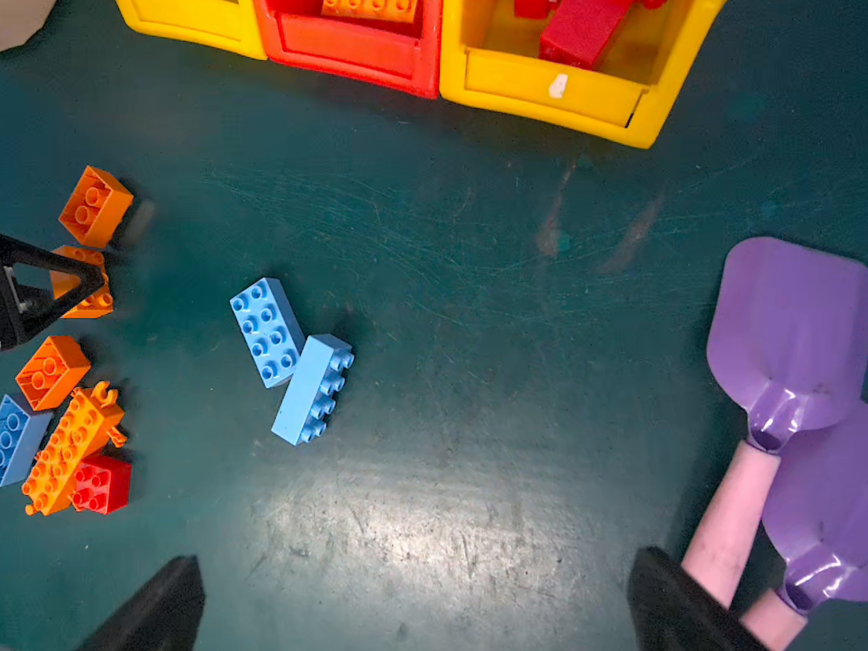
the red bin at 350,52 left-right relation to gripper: Left
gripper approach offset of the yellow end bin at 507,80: 0.214 m
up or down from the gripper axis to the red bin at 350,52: Up
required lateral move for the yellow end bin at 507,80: Right
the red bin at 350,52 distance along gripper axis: 0.252 m
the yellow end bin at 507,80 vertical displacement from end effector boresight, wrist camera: 0.083 m up
